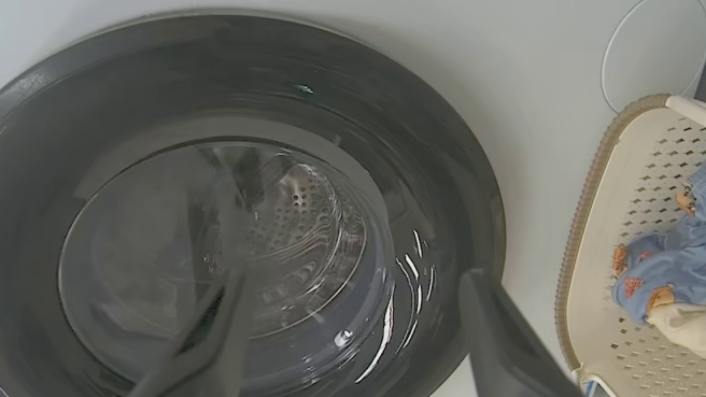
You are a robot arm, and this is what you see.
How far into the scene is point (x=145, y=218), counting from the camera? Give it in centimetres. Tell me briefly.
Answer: 47.0 centimeters or so.
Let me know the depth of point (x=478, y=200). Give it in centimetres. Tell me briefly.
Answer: 46.1 centimeters or so.
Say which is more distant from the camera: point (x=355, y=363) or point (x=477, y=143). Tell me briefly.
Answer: Looks like point (x=355, y=363).
